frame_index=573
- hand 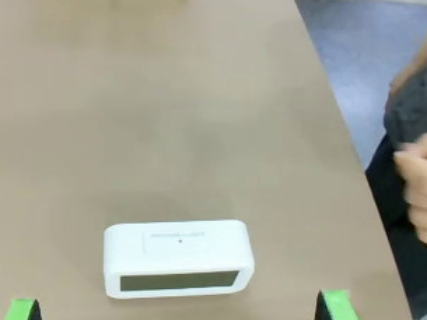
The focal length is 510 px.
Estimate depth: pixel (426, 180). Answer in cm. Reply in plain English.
That's 35.4 centimeters.
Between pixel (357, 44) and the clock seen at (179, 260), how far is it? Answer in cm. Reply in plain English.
It's about 200.5 centimeters.
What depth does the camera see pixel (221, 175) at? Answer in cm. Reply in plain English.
Roughly 58.1 centimeters from the viewpoint.
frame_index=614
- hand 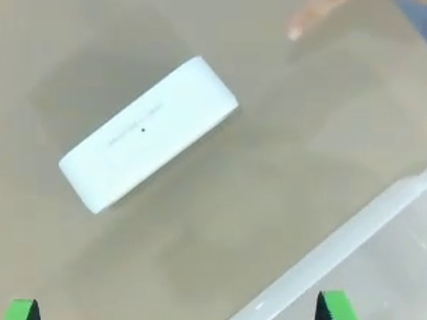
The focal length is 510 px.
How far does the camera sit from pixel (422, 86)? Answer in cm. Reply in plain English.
Approximately 44.4 centimeters.
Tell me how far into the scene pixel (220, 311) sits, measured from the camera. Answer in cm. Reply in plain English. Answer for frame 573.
Estimated at 49.0 centimeters.
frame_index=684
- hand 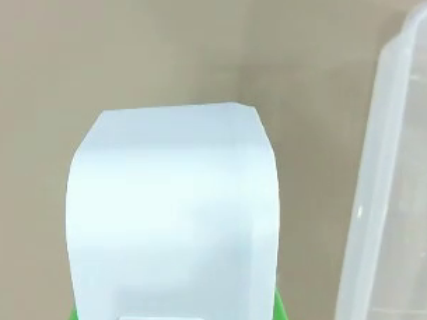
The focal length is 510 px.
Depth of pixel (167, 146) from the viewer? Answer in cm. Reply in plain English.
Approximately 10.8 centimeters.
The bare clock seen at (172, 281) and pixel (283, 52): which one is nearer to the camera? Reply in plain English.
Pretty sure it's the bare clock seen at (172, 281).
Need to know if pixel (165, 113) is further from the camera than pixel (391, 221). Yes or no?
no
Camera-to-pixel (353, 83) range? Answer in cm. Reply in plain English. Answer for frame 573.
Approximately 206.6 centimeters.
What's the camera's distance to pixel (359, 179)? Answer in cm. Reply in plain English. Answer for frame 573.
About 60.7 centimeters from the camera.
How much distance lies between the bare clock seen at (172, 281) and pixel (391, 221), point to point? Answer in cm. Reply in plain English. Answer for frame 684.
Roughly 42.3 centimeters.
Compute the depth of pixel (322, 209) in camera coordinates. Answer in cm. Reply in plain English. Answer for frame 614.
Maybe 43.9 centimeters.
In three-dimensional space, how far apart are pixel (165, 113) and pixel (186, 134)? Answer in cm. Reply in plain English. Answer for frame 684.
About 1.7 centimeters, straight-line.
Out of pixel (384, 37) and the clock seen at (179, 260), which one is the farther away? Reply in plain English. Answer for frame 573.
The farther one is pixel (384, 37).
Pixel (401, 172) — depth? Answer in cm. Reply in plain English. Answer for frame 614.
44.4 centimeters.
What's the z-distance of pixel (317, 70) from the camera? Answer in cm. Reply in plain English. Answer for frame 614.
I'd say 43.6 centimeters.
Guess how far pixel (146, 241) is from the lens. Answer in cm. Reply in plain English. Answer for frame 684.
Around 10.1 centimeters.
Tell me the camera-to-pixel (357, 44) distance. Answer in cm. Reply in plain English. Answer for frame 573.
Approximately 222.0 centimeters.
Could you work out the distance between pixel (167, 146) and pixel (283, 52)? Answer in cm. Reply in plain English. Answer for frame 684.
Close to 37.8 centimeters.
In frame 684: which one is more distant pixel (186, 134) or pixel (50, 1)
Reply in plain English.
My answer is pixel (50, 1).
